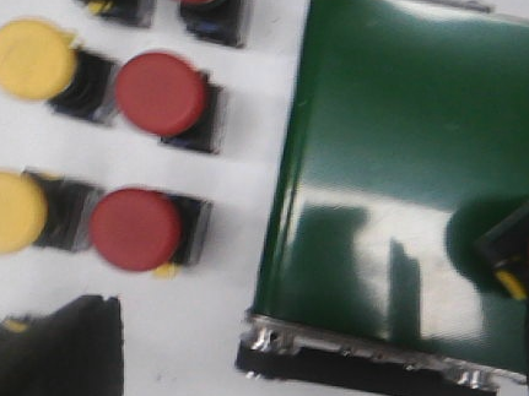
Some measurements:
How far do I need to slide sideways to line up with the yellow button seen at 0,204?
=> 13.6 cm left
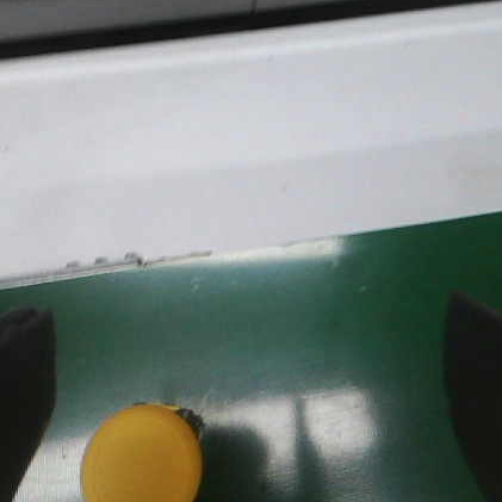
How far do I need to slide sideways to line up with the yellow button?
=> 2.6 cm left
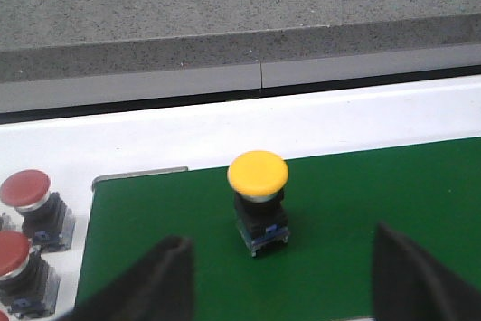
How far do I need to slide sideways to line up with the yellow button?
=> 1.2 cm left
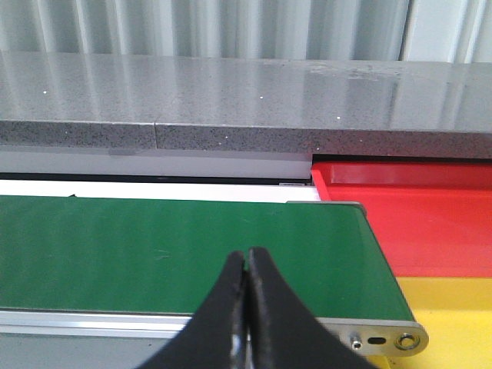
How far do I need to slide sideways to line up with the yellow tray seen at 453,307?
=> 18.3 cm right
